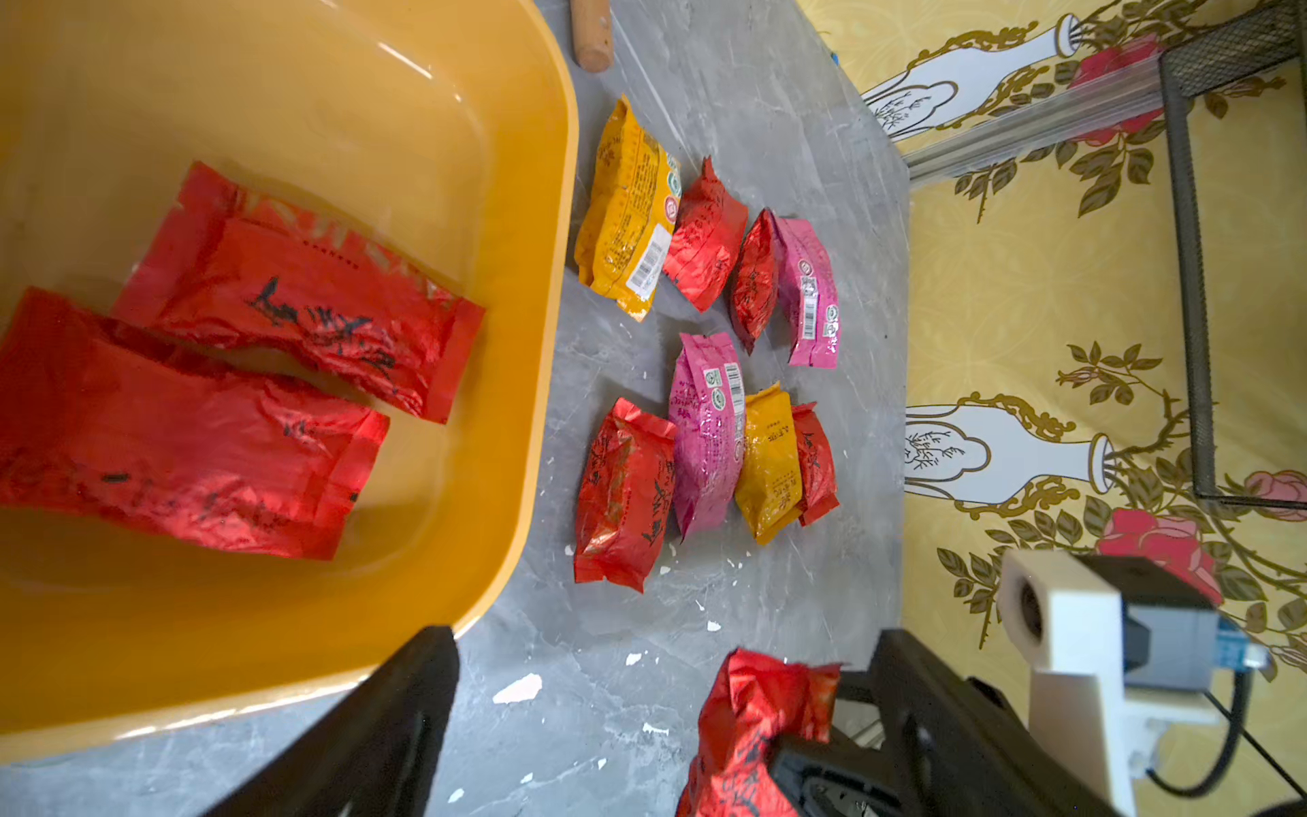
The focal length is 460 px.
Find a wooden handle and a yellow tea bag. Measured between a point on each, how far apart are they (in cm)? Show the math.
Wooden handle: at (592, 43), depth ≈ 26.3 cm
Yellow tea bag: at (623, 239), depth ≈ 25.7 cm
Difference across the image ≈ 11.0 cm
Depth difference = 26.3 - 25.7 = 0.6 cm
Distance = sqrt(difference across the image^2 + depth difference^2) = sqrt(11.0^2 + 0.6^2) = 11.0 cm
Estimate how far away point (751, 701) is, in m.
0.170
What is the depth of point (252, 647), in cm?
13.4
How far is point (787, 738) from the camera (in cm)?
16.9
